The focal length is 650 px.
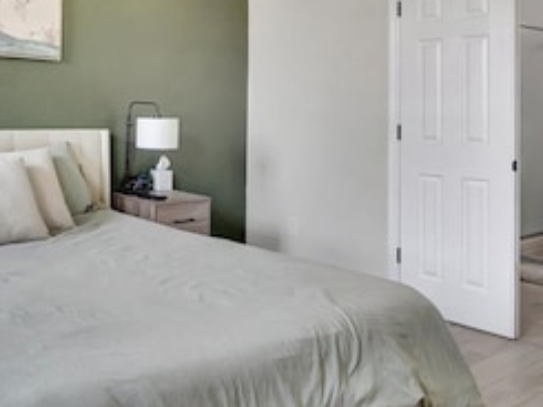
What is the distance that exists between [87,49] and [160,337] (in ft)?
9.01

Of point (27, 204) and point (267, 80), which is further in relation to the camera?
point (267, 80)

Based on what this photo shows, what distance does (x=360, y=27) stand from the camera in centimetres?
458

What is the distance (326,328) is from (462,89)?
101 inches

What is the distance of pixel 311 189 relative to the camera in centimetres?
496

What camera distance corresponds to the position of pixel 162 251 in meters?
2.79

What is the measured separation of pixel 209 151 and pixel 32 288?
2.95m

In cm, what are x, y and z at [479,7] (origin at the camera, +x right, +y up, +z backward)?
(117, 117, -410)

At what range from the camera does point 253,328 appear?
6.43 ft

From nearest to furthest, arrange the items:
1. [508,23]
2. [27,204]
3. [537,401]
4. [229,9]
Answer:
[27,204] → [537,401] → [508,23] → [229,9]

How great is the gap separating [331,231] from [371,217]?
32 centimetres

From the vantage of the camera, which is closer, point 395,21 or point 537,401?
point 537,401

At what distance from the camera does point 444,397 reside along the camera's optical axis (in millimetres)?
2447

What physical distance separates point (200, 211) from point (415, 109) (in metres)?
1.50

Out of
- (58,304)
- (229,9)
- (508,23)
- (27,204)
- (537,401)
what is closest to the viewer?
(58,304)

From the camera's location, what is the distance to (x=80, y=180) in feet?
11.4

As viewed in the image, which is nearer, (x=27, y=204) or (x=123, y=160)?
(x=27, y=204)

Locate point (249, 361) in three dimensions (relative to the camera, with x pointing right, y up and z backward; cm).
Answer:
(-8, -40, -181)

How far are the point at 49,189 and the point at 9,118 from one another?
83cm

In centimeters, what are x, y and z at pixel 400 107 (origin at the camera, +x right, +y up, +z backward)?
(79, 64, -450)

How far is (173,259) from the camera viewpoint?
2671mm

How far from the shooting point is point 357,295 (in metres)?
2.36

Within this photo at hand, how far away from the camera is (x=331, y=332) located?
2.08 meters
